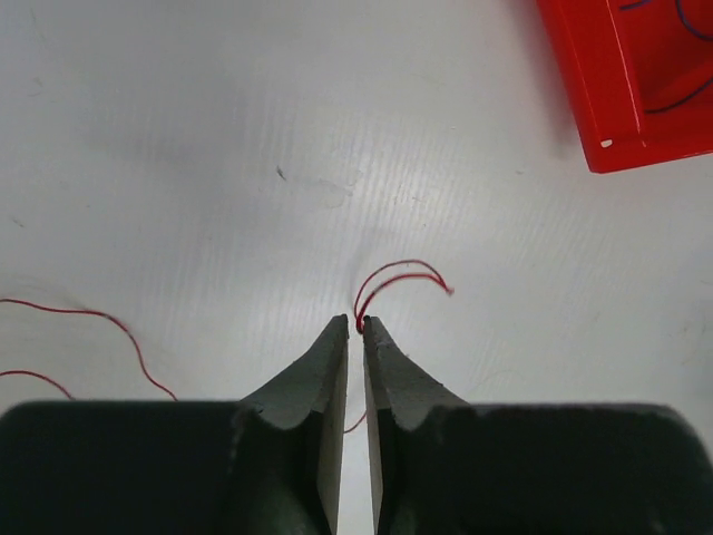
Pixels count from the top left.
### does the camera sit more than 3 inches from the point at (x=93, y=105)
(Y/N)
Y

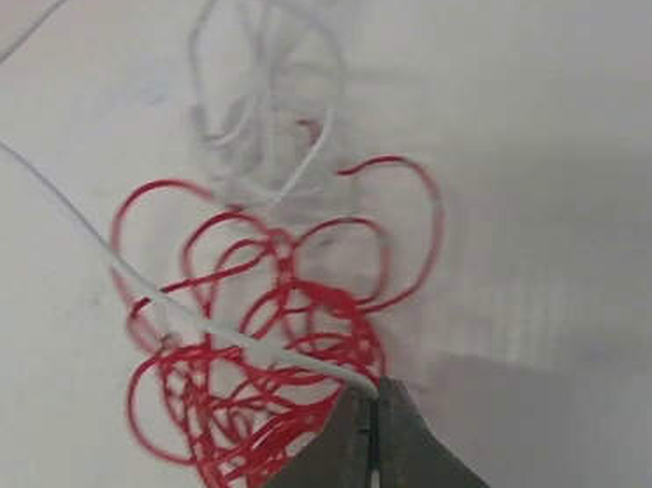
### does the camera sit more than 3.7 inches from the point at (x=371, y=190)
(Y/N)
Y

